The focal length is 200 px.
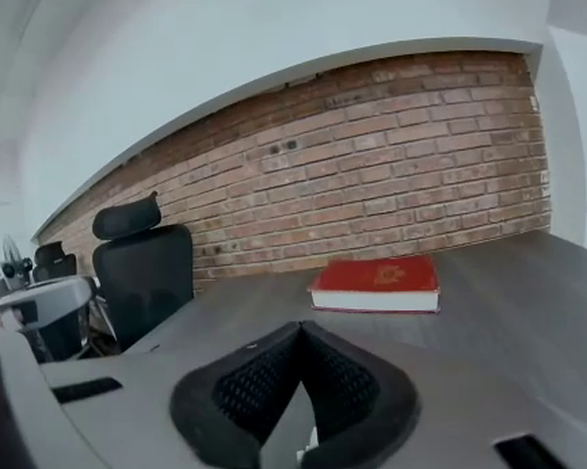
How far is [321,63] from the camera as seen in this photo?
1.774ft

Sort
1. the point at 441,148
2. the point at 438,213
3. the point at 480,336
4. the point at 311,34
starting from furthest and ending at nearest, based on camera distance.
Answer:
the point at 438,213 > the point at 441,148 > the point at 311,34 > the point at 480,336

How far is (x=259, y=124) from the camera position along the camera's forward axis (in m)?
0.755

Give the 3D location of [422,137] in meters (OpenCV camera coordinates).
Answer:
(0.458, -0.343, 0.605)

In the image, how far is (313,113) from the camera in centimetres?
68.8

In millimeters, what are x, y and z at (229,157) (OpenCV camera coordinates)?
(-277, -328, 829)

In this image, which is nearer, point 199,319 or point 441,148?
point 199,319

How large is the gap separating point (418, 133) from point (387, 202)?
279 millimetres

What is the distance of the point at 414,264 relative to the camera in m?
0.445

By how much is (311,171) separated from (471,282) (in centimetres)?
62.1

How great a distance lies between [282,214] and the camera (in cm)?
82.9

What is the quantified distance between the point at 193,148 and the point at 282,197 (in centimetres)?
50.3

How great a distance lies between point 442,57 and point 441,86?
0.401 ft

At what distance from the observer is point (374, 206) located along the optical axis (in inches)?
28.29

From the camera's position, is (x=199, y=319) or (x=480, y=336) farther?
(x=199, y=319)

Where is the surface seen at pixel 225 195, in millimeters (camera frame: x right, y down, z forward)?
(-304, -170, 882)

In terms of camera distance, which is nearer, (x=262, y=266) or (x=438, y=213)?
(x=438, y=213)

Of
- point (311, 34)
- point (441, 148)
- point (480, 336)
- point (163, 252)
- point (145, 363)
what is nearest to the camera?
point (480, 336)

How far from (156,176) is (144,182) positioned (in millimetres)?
119

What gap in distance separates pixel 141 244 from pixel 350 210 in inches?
34.70

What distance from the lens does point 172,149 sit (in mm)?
900

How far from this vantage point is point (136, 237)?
2.568ft

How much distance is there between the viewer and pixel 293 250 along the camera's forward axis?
33.75 inches
